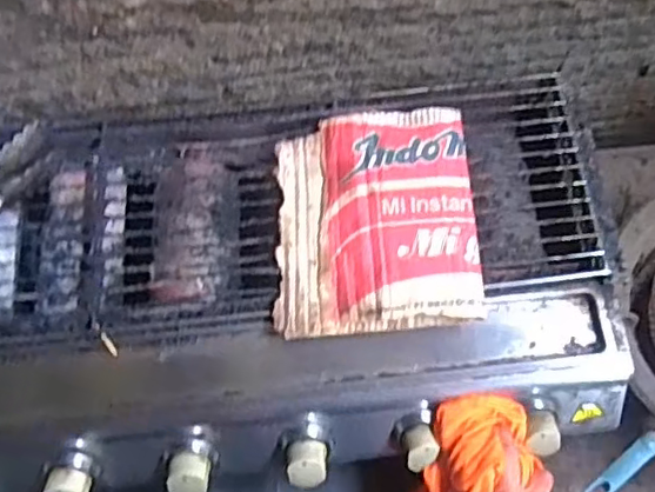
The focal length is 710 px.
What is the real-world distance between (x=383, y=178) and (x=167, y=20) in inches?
13.10

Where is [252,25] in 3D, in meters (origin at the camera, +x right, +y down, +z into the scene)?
(-0.088, -0.264, 0.863)

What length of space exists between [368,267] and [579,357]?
227mm

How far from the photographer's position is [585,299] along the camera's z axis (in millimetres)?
695

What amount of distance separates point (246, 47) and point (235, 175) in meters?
0.179

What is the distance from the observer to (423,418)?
699 mm

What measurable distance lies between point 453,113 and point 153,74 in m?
0.402

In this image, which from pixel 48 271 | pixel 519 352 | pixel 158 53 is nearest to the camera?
pixel 519 352

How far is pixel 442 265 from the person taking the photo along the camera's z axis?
676mm

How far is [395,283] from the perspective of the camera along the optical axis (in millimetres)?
675

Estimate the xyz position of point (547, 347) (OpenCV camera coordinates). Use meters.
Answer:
(0.220, 0.102, 0.687)

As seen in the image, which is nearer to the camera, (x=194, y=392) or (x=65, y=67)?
(x=194, y=392)

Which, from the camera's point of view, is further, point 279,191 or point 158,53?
point 158,53

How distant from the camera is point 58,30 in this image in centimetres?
85.6

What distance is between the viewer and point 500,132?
77.6cm

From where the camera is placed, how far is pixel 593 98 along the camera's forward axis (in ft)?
3.417

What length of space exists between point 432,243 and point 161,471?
0.351m

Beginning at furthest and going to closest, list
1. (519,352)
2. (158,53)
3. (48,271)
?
1. (158,53)
2. (48,271)
3. (519,352)

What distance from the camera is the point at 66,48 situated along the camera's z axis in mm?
883

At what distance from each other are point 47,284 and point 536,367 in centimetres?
51.8

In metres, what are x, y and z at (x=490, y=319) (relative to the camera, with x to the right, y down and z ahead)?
(0.167, 0.075, 0.704)

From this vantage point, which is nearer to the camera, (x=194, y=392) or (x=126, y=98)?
(x=194, y=392)

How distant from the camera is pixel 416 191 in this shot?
0.715 m
